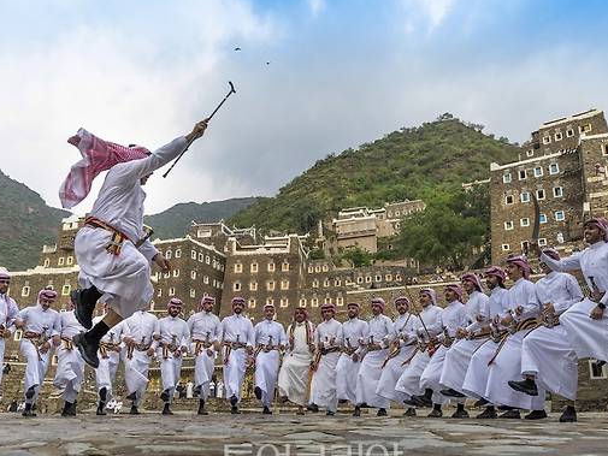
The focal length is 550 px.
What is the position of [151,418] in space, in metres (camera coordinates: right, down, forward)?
(-2.27, 2.82, 8.19)

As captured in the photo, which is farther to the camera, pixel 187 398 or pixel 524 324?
pixel 187 398

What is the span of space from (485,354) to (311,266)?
5575cm

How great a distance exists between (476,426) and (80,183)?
4924mm

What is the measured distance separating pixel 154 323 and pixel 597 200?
17244mm

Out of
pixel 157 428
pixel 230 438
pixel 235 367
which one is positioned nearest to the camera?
pixel 230 438

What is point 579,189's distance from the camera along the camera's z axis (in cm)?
4869

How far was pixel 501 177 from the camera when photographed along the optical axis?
53.5 m

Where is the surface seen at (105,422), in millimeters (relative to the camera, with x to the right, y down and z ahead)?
(-2324, 2281, 6459)

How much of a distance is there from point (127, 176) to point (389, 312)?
4081 centimetres

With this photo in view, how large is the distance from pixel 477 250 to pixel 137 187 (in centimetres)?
5623

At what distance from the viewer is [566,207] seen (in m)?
49.4

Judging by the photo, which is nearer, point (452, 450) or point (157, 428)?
point (452, 450)

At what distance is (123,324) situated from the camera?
11450 mm

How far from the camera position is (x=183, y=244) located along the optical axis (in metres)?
60.1

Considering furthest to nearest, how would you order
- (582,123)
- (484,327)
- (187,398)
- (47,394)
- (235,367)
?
(582,123)
(187,398)
(47,394)
(235,367)
(484,327)

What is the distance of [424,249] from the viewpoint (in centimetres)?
5800

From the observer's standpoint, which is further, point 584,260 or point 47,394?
point 47,394

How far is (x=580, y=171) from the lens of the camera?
48870mm

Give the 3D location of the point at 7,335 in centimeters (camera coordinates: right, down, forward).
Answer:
(-493, 179, 917)

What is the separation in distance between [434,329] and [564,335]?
2788mm

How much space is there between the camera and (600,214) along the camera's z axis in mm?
20442

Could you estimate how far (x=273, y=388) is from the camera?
1161 cm
